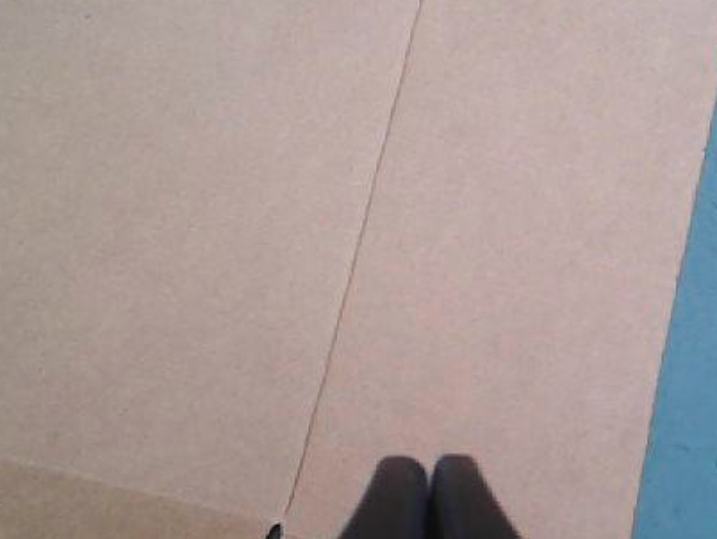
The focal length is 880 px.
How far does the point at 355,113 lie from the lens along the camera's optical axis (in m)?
0.281

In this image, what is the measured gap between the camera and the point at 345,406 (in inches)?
10.41

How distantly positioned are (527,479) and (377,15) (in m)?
0.154

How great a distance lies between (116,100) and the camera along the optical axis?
283 millimetres

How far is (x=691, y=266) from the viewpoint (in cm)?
27.0

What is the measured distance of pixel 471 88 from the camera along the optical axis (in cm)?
28.2

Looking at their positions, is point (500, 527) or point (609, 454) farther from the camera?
point (609, 454)

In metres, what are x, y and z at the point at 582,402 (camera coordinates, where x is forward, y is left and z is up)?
(0.263, -0.068, -0.040)

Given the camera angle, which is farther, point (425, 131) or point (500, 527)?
point (425, 131)

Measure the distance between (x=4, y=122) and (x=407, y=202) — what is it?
4.99 inches

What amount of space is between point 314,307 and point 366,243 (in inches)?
1.01

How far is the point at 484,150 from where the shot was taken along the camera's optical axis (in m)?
0.278

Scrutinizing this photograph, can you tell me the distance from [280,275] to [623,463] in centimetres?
11.8

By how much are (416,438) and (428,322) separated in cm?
3.5

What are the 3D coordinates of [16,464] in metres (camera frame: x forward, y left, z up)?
(0.263, 0.099, -0.057)

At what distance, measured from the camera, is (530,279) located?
0.887 ft

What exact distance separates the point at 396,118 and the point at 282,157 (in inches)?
1.50

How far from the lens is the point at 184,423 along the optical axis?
0.265 metres

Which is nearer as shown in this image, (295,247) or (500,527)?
(500,527)

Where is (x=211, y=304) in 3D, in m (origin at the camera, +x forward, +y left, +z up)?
(0.271, 0.045, -0.011)

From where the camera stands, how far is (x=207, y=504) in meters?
0.260
